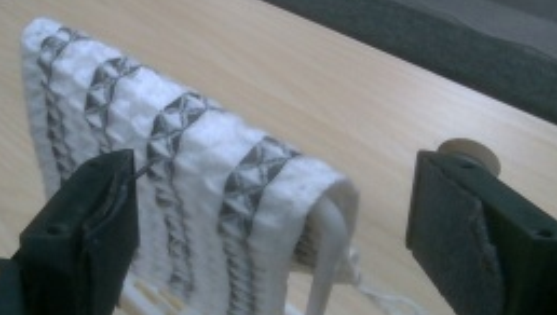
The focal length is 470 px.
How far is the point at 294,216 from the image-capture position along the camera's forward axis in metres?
0.136

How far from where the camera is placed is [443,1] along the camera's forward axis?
5.329 feet

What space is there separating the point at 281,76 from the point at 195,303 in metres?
0.267

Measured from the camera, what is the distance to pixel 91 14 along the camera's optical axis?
0.518 metres

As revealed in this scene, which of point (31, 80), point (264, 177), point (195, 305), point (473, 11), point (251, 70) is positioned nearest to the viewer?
point (264, 177)

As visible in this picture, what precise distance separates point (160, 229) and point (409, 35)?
143.8 cm

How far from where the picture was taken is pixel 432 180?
9.6 centimetres

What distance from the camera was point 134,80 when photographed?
160 mm

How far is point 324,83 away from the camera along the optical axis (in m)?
0.453

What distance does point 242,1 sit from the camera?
0.537 metres

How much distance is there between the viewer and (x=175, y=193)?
169 millimetres

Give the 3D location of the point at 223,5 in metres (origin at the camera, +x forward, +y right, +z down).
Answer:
(0.532, -0.064, -0.175)

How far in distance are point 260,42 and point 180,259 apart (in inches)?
12.69

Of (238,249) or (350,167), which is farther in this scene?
(350,167)

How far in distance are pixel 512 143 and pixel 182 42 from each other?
32.5 cm

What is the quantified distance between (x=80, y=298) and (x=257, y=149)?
0.273 ft

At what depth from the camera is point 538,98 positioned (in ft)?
4.424

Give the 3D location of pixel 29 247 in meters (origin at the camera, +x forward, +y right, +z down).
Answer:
(0.063, -0.035, 0.013)

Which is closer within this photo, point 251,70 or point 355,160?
point 355,160

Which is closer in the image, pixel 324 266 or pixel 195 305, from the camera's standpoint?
pixel 324 266

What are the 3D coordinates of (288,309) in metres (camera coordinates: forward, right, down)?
(0.301, 0.005, 0.096)

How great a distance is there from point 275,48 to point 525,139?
24.1cm

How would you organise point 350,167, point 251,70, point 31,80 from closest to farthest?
1. point 31,80
2. point 350,167
3. point 251,70
